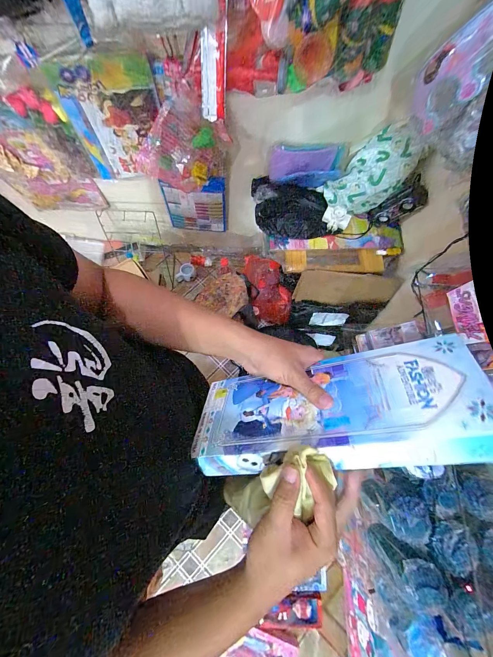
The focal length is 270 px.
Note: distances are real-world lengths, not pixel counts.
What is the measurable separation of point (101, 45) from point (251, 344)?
78.7cm

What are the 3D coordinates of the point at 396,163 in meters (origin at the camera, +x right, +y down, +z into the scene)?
(0.428, -0.471, 0.780)

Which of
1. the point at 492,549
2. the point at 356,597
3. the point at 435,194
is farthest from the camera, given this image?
the point at 356,597

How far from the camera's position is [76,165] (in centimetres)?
90.6

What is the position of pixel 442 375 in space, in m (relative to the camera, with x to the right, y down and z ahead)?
(0.196, 0.047, 0.274)

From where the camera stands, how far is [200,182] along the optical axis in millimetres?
897

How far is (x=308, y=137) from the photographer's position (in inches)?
34.49

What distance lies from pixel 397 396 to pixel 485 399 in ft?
0.225

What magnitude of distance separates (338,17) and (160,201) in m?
0.866

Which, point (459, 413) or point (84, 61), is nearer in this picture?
point (459, 413)

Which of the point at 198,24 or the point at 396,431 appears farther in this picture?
the point at 198,24

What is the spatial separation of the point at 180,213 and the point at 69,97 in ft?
1.791

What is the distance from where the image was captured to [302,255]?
0.959m

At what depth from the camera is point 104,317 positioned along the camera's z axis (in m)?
0.358

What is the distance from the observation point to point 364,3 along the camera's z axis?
460mm

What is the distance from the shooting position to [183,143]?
2.622 ft

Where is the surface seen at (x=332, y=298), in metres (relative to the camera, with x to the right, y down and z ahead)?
(0.341, -0.118, 1.086)

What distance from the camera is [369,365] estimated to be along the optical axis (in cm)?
32.0

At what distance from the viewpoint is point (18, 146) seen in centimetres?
91.6

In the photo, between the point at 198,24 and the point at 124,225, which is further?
the point at 124,225

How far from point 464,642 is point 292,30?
1130mm

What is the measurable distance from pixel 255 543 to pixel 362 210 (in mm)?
984

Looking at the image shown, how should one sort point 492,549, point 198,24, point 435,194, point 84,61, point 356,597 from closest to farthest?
1. point 198,24
2. point 492,549
3. point 84,61
4. point 435,194
5. point 356,597
